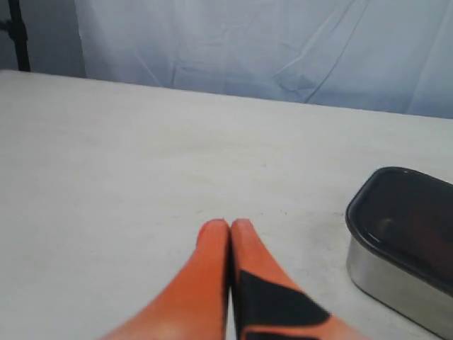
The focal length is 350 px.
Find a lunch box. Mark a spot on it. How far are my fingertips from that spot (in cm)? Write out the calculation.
Where the fingertips would meet: pixel (230, 247), depth ≈ 12.0 cm
Lunch box: pixel (386, 280), depth ≈ 29.5 cm
Forward = object depth - fingertip depth = 29.5 - 12.0 = 17.5 cm
Right of the fingertips ≈ 13.3 cm
Down from the fingertips ≈ 7.4 cm
Total distance = √(forward² + right² + down²) = √(17.5² + 13.3² + 7.4²) = 23.2 cm
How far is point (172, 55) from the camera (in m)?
0.724
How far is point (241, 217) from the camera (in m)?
0.402
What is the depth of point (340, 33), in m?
0.687
